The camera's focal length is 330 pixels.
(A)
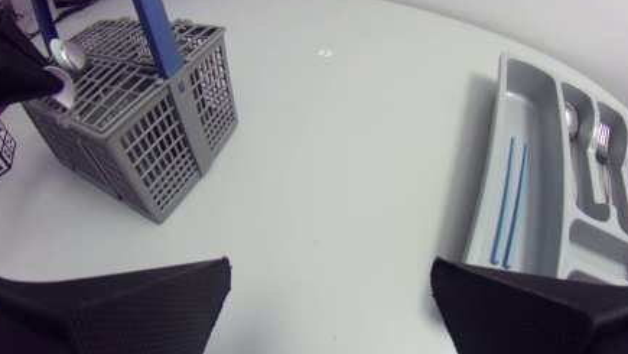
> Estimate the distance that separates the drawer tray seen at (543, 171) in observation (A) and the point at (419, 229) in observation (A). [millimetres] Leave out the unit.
173
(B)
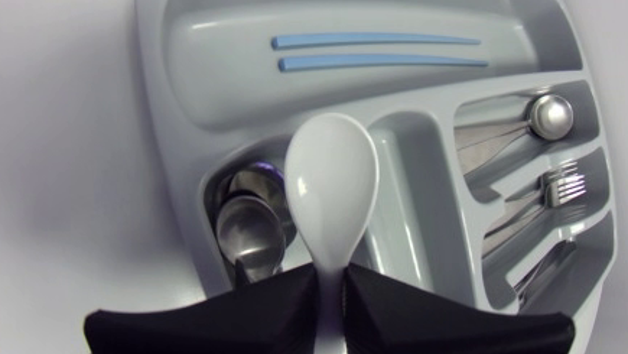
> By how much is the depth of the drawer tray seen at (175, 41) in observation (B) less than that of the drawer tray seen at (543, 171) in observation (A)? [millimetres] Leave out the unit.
161
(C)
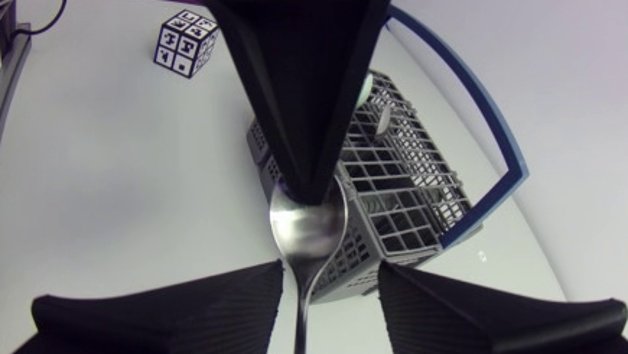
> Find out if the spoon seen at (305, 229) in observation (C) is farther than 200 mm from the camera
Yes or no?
No
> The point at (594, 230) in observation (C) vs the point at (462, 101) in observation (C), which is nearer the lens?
point at (594, 230) in observation (C)
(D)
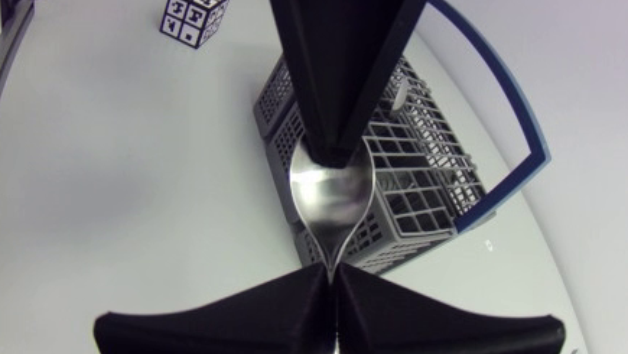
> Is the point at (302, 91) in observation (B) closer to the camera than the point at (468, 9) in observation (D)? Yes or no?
Yes
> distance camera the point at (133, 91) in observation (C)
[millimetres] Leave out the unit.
340
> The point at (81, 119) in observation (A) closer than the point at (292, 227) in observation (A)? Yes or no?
Yes
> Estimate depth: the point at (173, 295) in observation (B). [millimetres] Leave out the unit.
134
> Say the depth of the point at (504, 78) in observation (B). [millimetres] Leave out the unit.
162
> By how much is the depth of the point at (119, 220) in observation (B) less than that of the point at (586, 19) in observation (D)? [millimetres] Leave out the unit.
328
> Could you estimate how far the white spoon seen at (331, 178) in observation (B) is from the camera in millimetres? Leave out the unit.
100
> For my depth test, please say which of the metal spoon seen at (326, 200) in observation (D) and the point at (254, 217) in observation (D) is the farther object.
point at (254, 217) in observation (D)
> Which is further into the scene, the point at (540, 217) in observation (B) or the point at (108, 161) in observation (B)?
point at (540, 217) in observation (B)
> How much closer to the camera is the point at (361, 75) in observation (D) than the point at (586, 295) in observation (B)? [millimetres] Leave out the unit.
105
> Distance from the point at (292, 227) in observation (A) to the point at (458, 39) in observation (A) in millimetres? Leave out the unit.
446
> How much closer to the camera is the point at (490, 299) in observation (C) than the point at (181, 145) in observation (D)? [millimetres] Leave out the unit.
228
